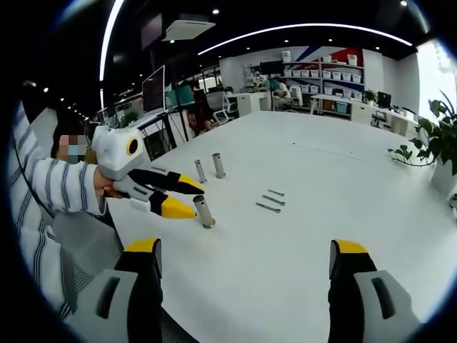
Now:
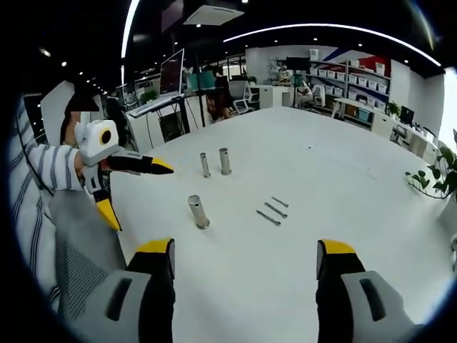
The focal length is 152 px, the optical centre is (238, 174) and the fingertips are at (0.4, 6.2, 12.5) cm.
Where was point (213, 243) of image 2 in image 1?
[220, 240]
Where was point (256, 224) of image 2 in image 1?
[258, 215]
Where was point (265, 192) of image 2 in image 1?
[260, 186]
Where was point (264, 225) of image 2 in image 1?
[265, 215]
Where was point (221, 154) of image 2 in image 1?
[214, 159]
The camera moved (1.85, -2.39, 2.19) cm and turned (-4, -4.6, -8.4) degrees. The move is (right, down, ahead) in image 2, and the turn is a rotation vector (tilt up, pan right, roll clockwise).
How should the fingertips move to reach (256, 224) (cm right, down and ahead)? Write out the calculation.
Same point in image 1: (258, 215)
Lens distortion: too large to triangulate
Depth ~ 25.1 cm
Right of the camera ~ 3.2 cm
Down from the camera ~ 8.6 cm
Offset = (right, down, depth) - fingertips = (3.2, 8.6, 25.1) - (0.4, 6.2, 12.5) = (2.8, 2.4, 12.6) cm
Between the fingers? no
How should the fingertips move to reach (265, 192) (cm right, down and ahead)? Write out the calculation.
Same point in image 1: (260, 186)
Lens distortion: too large to triangulate
Depth ~ 31.5 cm
Right of the camera = (x - centre x) * depth / focal length = (265 - 238) * 31.5 / 152 = 5.6 cm
Down from the camera = (y - centre y) * depth / focal length = (192 - 174) * 31.5 / 152 = 3.7 cm
Offset = (right, down, depth) - fingertips = (5.6, 3.7, 31.5) - (0.4, 6.2, 12.5) = (5.2, -2.5, 19.0) cm
Between the fingers? no
